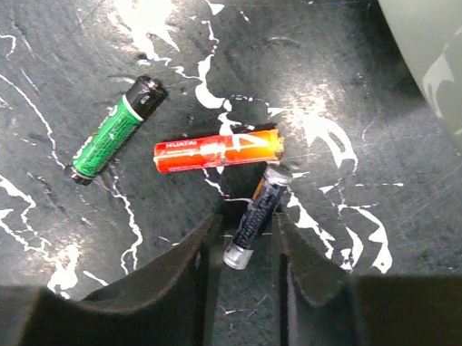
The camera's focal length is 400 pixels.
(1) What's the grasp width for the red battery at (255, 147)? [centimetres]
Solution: 1.0 centimetres.
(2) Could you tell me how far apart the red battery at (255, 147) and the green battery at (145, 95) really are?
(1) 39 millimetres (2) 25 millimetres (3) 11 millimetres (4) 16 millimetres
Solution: (1)
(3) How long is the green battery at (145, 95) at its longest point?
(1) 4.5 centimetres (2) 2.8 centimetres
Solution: (1)
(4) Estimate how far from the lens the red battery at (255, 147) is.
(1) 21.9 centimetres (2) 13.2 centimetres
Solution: (2)
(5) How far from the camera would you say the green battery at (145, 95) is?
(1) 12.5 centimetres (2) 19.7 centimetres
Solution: (1)
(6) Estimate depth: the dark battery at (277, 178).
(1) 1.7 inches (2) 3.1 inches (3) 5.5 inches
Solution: (3)
